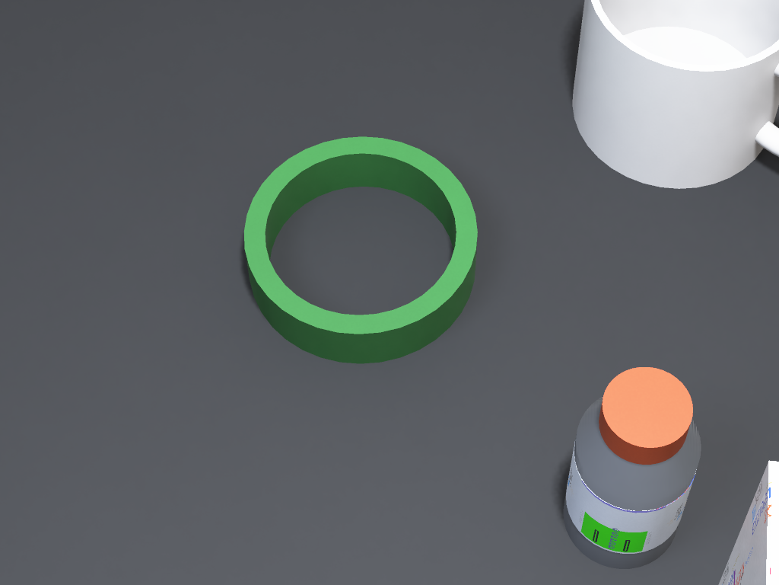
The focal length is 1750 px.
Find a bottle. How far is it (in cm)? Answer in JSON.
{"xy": [632, 469], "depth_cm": 58.5}
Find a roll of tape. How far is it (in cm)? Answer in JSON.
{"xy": [354, 171], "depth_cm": 72.4}
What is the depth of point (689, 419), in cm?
57.7
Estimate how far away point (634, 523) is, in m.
0.609
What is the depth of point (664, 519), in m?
0.612
